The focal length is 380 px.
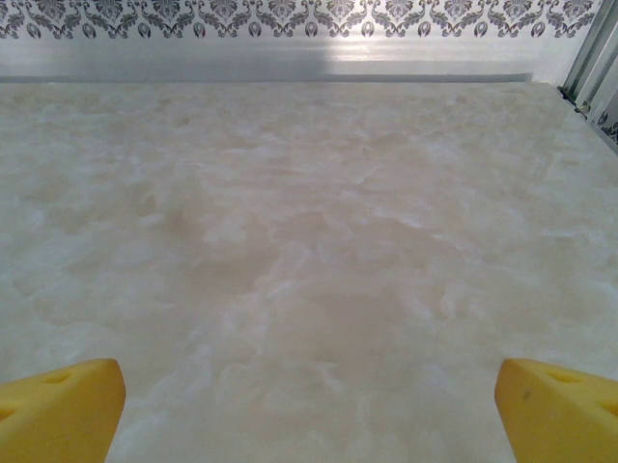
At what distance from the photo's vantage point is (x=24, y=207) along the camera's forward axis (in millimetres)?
268

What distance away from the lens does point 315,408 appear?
172 millimetres

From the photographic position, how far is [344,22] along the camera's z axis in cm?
39.5

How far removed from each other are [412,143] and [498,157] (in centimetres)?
7.0

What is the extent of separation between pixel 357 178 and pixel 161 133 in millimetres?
180

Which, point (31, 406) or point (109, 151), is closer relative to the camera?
point (31, 406)

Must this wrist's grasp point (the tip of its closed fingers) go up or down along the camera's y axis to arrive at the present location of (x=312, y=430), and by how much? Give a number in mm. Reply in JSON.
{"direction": "down", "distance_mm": 50}

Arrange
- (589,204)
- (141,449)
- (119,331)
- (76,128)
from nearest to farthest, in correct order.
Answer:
(141,449) < (119,331) < (589,204) < (76,128)

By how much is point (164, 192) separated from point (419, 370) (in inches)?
8.26

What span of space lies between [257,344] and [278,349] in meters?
0.011

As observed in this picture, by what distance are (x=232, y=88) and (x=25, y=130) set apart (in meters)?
0.195

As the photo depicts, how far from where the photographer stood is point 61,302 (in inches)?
8.35

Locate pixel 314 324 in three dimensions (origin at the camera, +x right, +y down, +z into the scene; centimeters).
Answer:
(0.3, 4.7, 20.2)

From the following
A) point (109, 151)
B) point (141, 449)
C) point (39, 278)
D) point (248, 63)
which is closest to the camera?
point (141, 449)

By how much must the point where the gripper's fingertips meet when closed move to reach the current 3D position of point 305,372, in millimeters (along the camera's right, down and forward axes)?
(-2, 31, 90)

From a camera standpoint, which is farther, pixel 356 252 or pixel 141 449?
pixel 356 252

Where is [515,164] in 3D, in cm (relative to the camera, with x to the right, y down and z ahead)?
(16.5, -5.7, 30.1)

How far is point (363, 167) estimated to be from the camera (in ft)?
0.981

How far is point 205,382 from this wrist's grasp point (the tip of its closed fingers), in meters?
0.106

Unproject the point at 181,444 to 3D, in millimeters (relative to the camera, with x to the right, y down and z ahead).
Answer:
(-55, 89, 161)

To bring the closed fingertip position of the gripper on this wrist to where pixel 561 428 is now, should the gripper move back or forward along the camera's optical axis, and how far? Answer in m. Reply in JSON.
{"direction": "back", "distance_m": 0.021}

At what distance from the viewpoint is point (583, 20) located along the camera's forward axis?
391 mm

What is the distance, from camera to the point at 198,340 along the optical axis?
196 mm

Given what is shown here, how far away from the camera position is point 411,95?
38.4 cm

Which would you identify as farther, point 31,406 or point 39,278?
point 39,278

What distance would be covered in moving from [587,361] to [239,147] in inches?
10.78

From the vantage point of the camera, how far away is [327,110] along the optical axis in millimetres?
363
